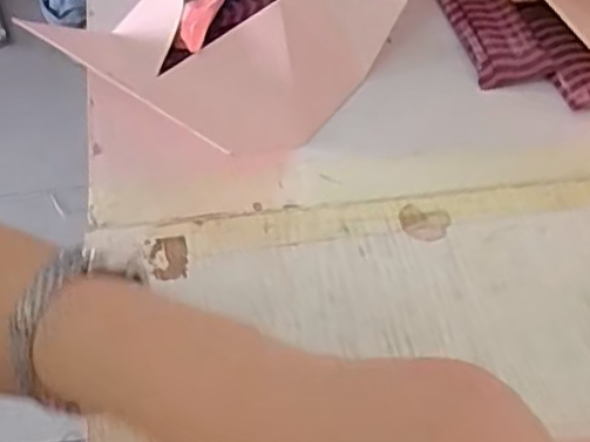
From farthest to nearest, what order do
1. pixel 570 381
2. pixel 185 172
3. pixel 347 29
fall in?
pixel 347 29, pixel 185 172, pixel 570 381

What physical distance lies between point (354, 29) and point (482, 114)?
9.3 cm

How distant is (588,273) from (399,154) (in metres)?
0.118

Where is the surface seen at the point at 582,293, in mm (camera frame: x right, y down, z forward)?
(145, 37, 390)

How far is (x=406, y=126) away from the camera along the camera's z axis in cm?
44.3

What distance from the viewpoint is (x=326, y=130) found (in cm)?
44.1

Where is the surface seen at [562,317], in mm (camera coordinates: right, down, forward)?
(132, 48, 382)

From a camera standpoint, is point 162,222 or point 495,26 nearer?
point 162,222

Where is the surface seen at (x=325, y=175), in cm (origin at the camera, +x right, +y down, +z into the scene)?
(1.7, -2.6, 42.3)

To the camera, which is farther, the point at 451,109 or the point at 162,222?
the point at 451,109

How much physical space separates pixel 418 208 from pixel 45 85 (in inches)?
44.95

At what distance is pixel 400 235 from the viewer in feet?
1.321

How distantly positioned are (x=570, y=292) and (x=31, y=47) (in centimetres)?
128.2

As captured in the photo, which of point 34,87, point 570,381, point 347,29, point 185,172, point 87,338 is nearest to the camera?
point 87,338

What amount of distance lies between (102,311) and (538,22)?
14.50 inches

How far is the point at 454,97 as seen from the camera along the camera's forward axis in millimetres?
461

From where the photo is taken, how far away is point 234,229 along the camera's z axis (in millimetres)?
399

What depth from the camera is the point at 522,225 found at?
1.350ft

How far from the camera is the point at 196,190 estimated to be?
0.403 meters

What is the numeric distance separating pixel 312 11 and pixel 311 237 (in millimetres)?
137

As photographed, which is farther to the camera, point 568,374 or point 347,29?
point 347,29

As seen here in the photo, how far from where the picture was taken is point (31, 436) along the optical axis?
81.6cm

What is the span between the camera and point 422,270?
392 mm
